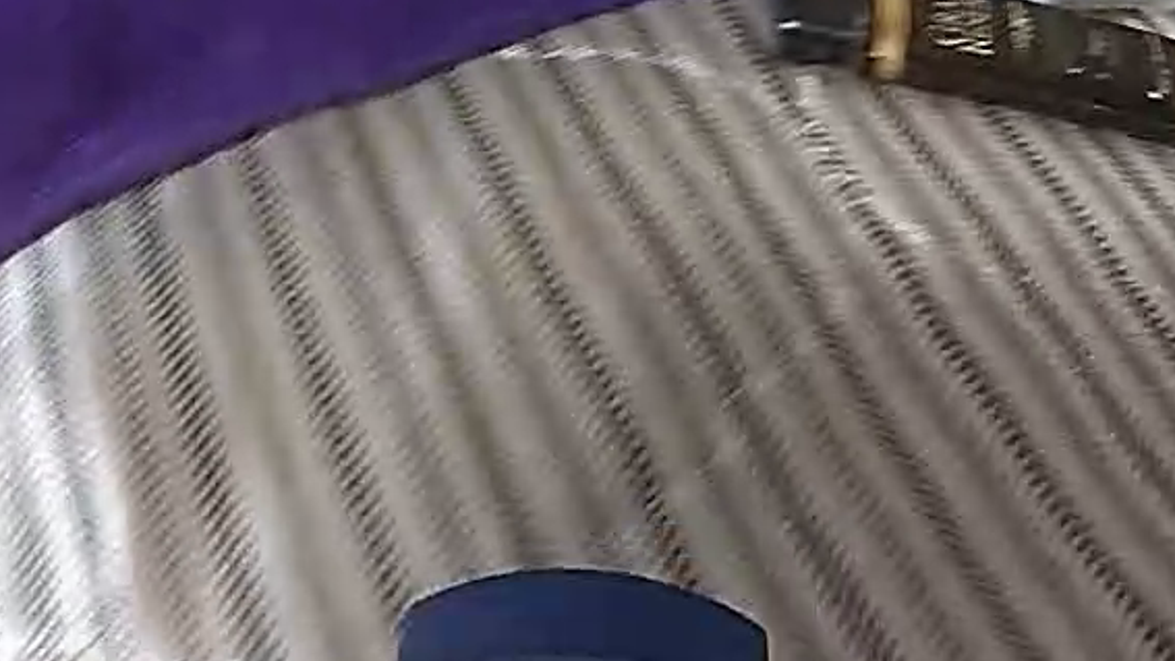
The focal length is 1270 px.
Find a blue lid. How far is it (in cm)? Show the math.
Position in the image: (672, 633)
Edges: (401, 625), (765, 656)
Size in pixels = sqrt((765 - 401)**2 + (656 - 625)**2) = 365 px
Physical size ~ 3.5 cm
Distance from the camera = focal length * physical size / size in pixels = 1270 * 3.5 / 365 = 12.2 cm
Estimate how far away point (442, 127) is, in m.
0.179
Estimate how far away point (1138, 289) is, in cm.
17.1
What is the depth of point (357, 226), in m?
0.168
